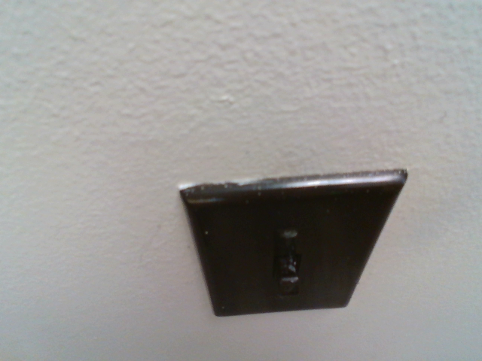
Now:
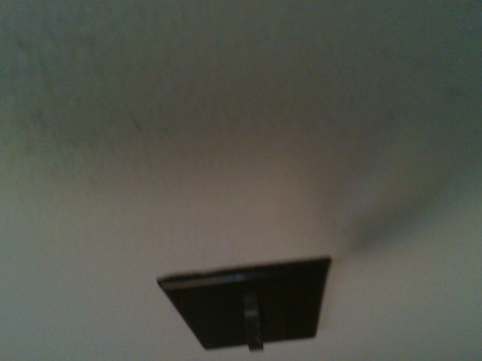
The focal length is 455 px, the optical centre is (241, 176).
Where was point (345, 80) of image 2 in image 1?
out of view
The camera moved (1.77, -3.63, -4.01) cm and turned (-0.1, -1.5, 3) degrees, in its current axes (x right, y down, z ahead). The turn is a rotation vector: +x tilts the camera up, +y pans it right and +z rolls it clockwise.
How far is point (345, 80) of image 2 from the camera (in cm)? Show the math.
Match in image 1: out of view, so can't triangulate
Estimated depth: about 11.3 cm
